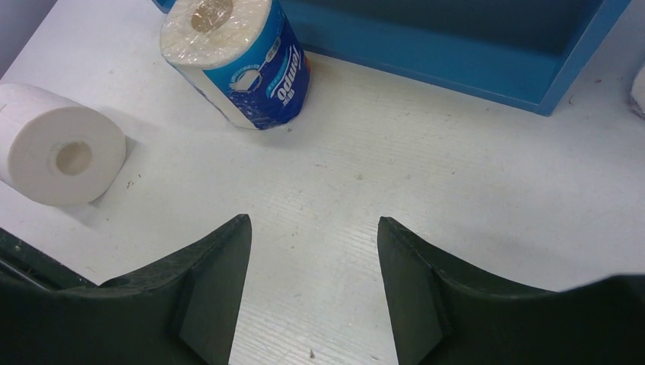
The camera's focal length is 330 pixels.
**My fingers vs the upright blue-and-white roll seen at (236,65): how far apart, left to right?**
Left 6.3 centimetres

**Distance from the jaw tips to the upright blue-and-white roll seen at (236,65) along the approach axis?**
15.8 centimetres

